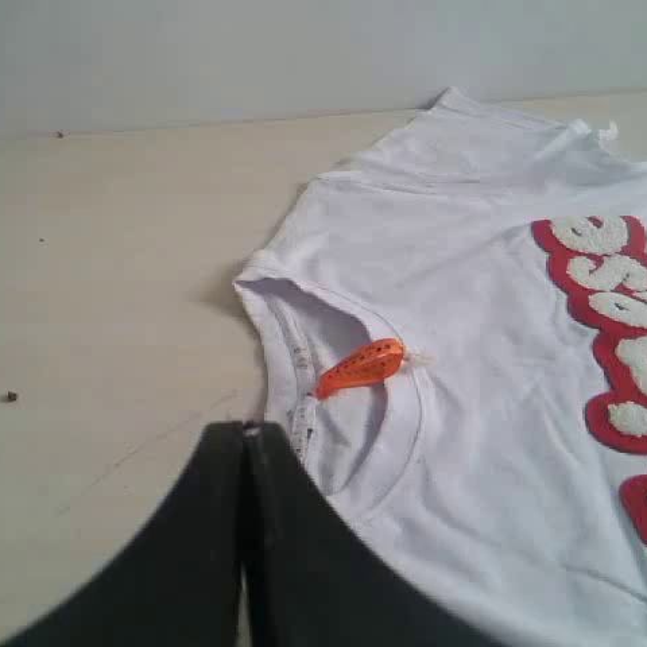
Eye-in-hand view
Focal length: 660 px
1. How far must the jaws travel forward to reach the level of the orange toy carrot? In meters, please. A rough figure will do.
0.21
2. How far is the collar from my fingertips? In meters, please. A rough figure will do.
0.27
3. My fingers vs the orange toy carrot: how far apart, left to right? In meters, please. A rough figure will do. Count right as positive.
0.06
